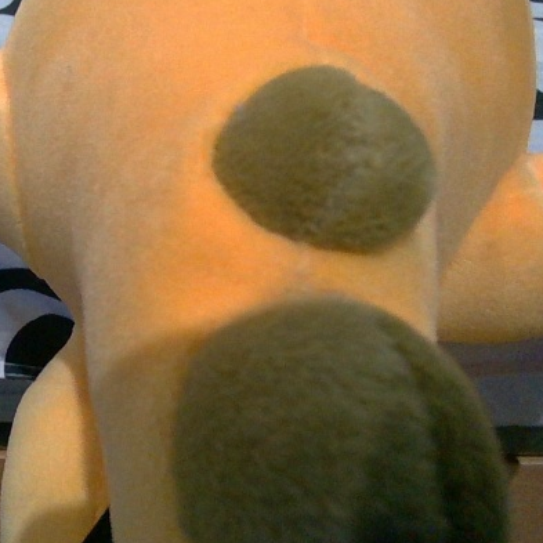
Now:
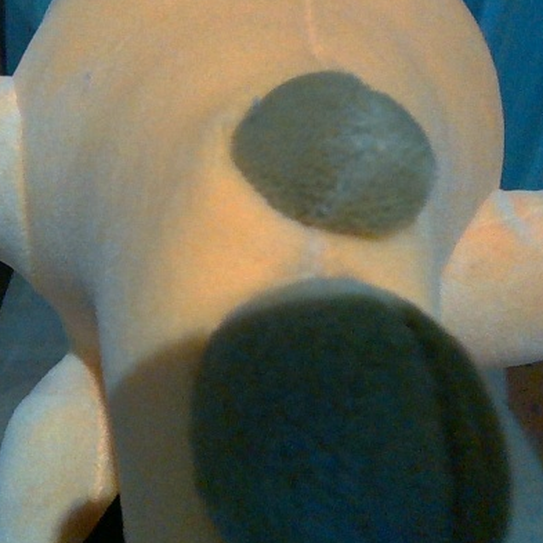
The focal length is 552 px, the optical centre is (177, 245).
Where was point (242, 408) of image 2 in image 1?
on the gripper
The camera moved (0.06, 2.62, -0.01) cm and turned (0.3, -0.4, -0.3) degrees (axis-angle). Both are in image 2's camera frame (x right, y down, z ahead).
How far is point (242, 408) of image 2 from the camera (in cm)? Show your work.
In image 1: it moves with the camera, so can't triangulate
Depth ≈ 5.4 cm
